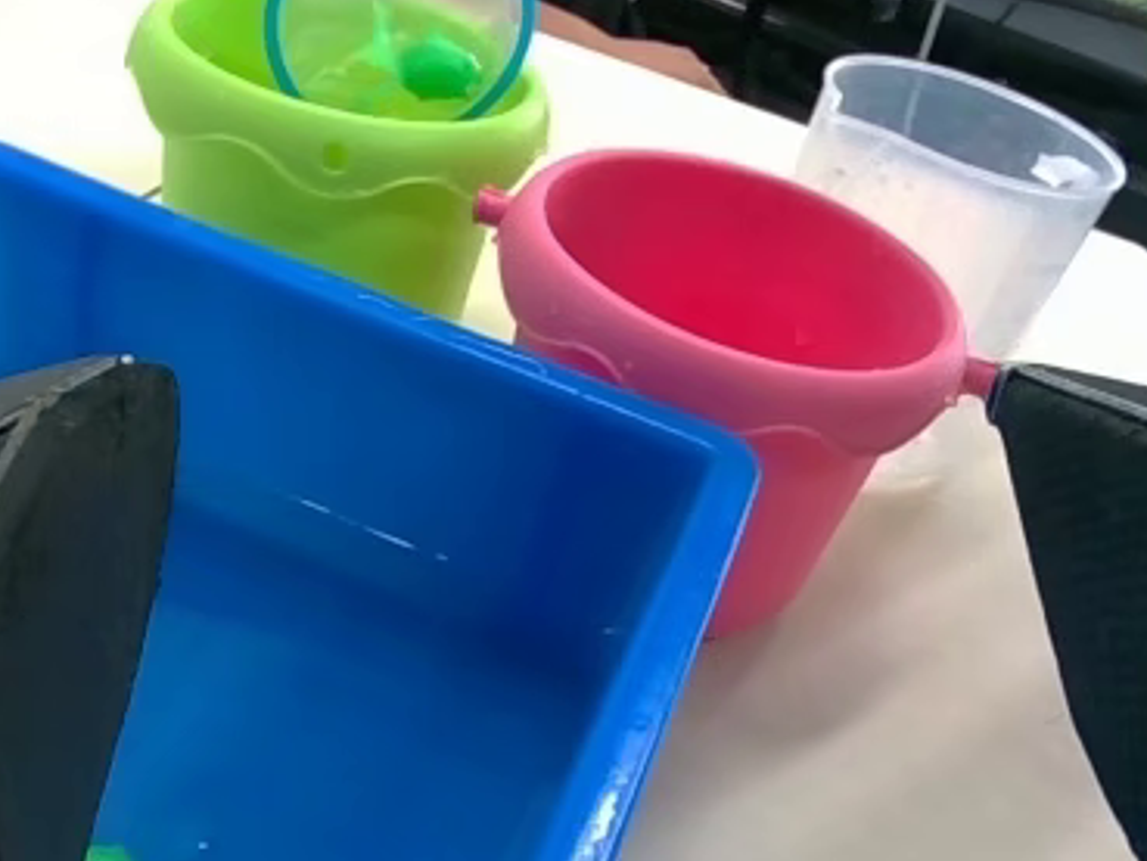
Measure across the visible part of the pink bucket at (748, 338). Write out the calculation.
Actual size ≈ 10.5 cm
Opposite edges: (625, 152), (852, 497)
Size in pixels = √((852 − 625)² + (497 − 152)²) = 413 px
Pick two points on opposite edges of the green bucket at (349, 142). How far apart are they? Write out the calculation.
Actual size ≈ 8.9 cm
Opposite edges: (128, 59), (477, 190)
Size in pixels = √((477 − 128)² + (190 − 59)²) = 373 px
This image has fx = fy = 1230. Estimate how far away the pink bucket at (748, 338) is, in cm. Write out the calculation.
Depth = focal length × actual size / size in pixels = 1230 × 10.5 / 413 = 31.3 cm
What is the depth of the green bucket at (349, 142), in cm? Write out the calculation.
Depth = focal length × actual size / size in pixels = 1230 × 8.9 / 373 = 29.3 cm
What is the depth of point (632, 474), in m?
0.246
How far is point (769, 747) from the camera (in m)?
0.293
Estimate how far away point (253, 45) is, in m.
0.352
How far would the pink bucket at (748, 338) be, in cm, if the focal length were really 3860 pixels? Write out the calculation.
Depth = focal length × actual size / size in pixels = 3860 × 10.5 / 413 = 98.1 cm
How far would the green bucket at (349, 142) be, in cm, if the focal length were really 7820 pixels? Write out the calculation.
Depth = focal length × actual size / size in pixels = 7820 × 8.9 / 373 = 186.6 cm
